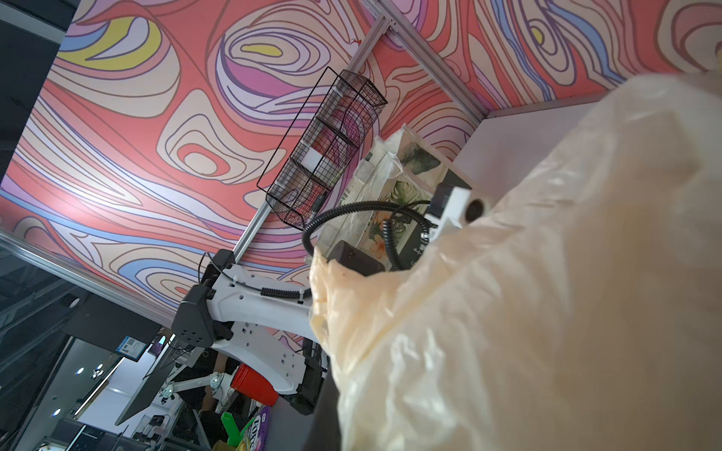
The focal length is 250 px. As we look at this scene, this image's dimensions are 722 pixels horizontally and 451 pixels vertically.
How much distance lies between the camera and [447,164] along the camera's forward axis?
42.9 cm

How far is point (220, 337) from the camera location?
377mm

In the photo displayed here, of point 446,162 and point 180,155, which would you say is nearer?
point 446,162

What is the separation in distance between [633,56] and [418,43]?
0.446m

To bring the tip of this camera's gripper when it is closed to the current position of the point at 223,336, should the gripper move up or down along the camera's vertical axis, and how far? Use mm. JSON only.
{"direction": "down", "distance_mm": 106}

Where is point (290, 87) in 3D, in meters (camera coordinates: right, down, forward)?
(-0.151, -0.347, 0.684)

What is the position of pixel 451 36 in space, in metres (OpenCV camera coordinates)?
(0.257, -0.429, 0.614)

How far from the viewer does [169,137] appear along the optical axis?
0.671 metres

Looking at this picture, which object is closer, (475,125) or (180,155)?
(180,155)

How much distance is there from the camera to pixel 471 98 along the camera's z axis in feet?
2.427

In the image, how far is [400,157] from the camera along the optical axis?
0.387 metres

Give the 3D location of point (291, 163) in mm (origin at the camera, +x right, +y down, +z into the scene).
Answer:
(-155, -159, 702)

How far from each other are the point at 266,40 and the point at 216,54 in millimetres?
131

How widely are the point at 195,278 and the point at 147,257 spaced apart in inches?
5.53

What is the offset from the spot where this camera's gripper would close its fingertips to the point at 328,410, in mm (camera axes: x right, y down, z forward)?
(-4, -5, -28)

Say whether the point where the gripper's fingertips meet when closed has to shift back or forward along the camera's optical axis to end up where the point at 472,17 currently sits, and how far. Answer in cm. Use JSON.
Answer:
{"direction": "forward", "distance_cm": 43.9}

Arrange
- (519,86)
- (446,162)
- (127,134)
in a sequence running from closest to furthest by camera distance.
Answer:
(446,162), (519,86), (127,134)

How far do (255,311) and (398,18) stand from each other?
2.447ft

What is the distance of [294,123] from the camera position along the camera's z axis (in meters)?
0.705

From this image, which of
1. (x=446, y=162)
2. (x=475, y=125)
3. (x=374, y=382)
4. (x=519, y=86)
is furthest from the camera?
(x=475, y=125)

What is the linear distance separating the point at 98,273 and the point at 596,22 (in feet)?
4.038

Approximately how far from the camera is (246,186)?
73.0 cm

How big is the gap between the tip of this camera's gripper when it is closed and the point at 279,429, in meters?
0.849

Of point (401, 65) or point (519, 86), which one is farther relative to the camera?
point (401, 65)

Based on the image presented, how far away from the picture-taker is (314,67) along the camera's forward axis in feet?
2.235

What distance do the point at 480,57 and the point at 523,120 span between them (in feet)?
0.574

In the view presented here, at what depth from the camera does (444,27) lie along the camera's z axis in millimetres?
609
